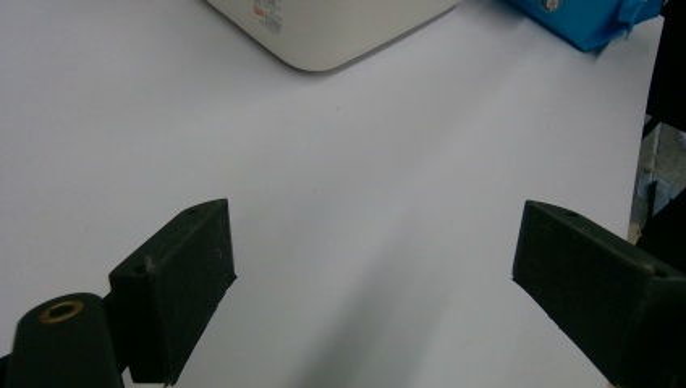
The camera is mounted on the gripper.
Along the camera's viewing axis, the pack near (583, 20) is 34.5 cm out.
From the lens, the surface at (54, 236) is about 16.6 cm away.
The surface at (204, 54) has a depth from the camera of 25.4 cm.
